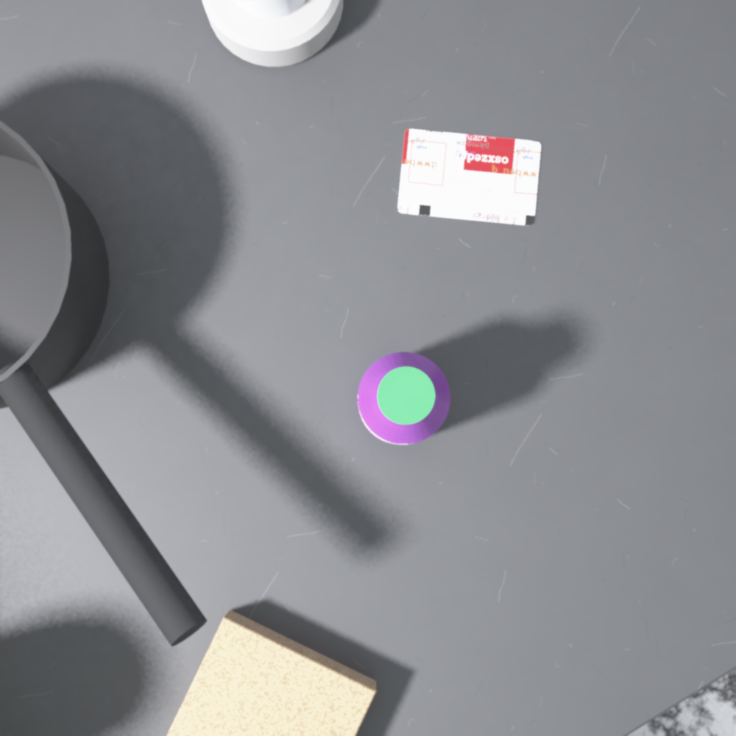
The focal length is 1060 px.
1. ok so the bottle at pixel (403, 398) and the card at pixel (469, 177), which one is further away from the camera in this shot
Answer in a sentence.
The card is deeper.
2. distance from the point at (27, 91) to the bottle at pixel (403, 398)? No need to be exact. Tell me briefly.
Roughly 32 cm.
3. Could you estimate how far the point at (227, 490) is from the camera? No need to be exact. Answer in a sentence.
I'd estimate 65 cm.
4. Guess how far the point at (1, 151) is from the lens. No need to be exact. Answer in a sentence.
It's 65 cm away.
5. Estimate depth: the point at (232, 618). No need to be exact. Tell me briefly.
Looks like 63 cm.
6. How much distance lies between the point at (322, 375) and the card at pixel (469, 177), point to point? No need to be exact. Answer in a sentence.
I get 16 cm.
